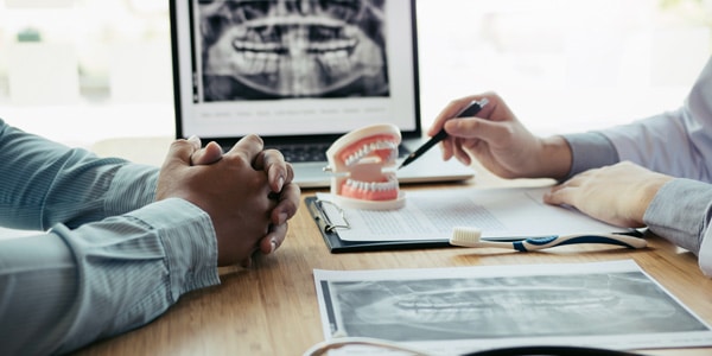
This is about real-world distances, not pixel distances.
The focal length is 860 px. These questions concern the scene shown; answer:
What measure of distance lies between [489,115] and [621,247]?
418mm

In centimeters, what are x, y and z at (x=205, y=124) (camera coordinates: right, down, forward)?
(-27, -10, 154)

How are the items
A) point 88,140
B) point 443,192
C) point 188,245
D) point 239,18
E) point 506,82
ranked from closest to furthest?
point 188,245, point 443,192, point 239,18, point 88,140, point 506,82

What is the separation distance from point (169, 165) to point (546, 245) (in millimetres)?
438

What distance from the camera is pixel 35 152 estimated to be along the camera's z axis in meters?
1.15

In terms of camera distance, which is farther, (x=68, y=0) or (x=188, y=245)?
(x=68, y=0)

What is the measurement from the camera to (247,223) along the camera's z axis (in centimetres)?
92

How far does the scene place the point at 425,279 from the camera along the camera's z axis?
856mm

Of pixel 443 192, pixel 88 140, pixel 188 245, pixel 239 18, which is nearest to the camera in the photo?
pixel 188 245

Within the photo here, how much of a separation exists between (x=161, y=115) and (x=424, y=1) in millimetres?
1105

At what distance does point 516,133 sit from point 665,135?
0.24 meters

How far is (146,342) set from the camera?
72cm

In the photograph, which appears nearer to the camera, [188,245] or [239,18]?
[188,245]

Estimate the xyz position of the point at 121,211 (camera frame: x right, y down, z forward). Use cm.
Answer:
(-29, 4, 106)

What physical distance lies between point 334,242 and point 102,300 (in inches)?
13.2

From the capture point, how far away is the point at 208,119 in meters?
1.54

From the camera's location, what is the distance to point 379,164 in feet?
3.89

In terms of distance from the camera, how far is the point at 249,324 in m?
0.75

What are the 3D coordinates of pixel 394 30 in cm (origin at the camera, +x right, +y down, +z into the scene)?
(7, -27, 159)

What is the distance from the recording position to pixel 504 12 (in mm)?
3498

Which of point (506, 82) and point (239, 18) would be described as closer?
point (239, 18)

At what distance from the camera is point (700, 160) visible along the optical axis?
1.34 m

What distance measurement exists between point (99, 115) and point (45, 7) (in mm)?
428
